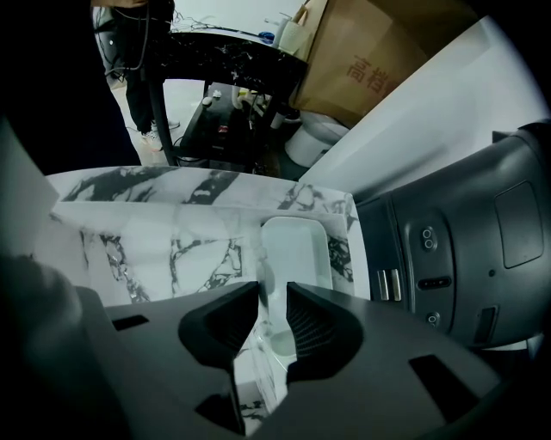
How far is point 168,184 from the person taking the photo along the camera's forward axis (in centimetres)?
7.1

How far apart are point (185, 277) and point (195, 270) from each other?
21 mm

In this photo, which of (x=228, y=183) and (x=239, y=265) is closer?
(x=228, y=183)

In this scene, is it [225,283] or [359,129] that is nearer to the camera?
[225,283]

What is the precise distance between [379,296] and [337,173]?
470mm

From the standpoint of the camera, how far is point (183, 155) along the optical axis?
559mm

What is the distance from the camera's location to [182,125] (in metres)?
0.943

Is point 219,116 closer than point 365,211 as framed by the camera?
No

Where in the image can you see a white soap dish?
(298, 250)

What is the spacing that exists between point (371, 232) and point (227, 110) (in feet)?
3.499

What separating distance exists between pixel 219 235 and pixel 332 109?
0.591m

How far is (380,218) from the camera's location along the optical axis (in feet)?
1.100

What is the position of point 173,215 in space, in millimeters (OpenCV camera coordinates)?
(-191, -5, 208)

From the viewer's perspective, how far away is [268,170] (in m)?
0.805

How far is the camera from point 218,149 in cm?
60.1

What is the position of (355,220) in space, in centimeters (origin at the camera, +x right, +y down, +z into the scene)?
(9.1, 0.3, 13.4)

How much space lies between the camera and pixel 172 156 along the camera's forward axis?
54.3 centimetres

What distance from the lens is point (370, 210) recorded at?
1.247 ft
